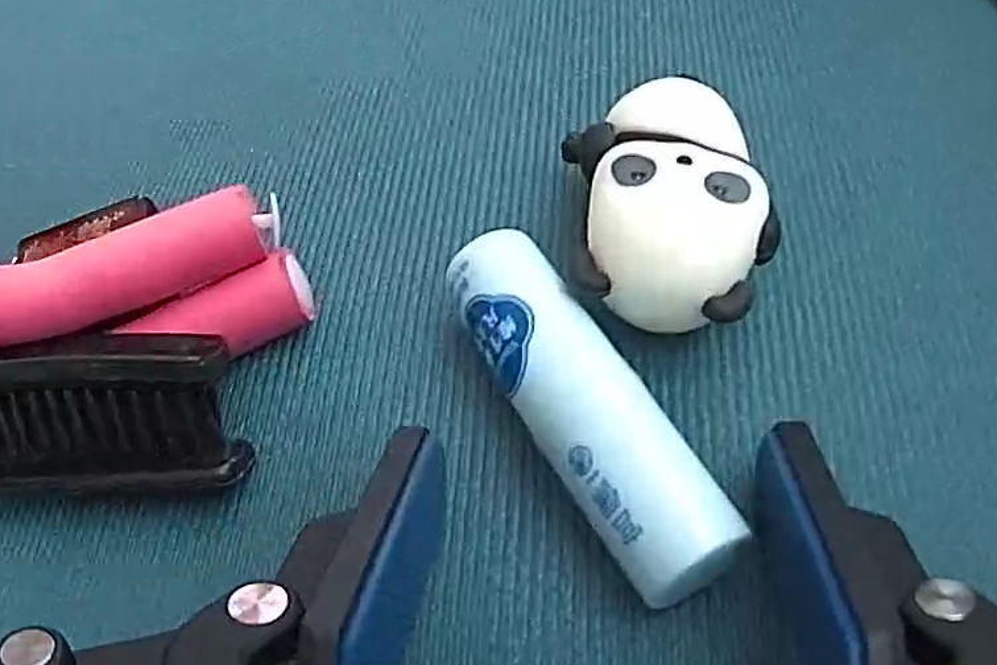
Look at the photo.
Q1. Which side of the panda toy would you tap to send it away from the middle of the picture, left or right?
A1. left

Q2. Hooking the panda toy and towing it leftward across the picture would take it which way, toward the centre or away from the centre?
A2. toward the centre

